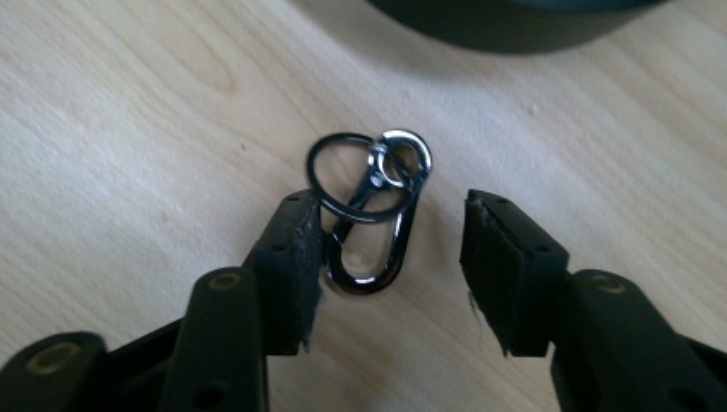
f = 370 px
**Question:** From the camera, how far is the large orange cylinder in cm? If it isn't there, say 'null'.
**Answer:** null

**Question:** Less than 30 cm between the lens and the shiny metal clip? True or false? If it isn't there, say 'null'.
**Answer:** true

